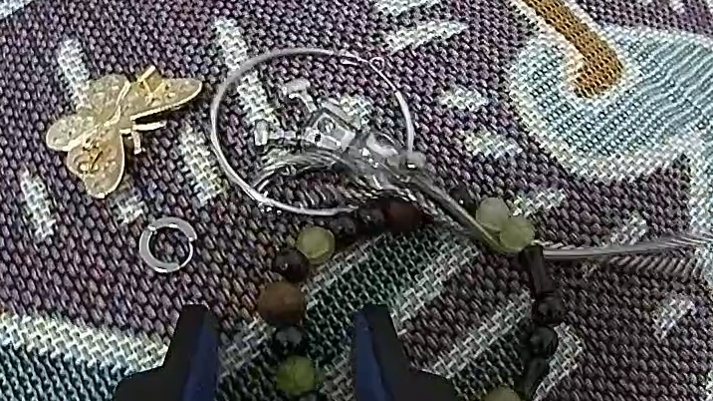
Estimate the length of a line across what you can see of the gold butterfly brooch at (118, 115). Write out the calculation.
True size ≈ 3.5 cm
Edge pixels: (70, 172), (157, 71)
Apparent size = √((157 − 70)² + (172 − 71)²) = 133 px
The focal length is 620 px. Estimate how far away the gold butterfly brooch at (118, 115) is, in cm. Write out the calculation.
Depth = focal length × true size ÷ apparent size = 620 × 3.5 ÷ 133 = 16.3 cm
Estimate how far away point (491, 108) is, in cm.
15.9
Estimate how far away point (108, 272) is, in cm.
13.6
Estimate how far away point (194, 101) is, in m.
0.160
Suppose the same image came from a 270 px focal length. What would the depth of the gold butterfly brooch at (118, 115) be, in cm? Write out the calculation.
Depth = focal length × true size ÷ apparent size = 270 × 3.5 ÷ 133 = 7.1 cm
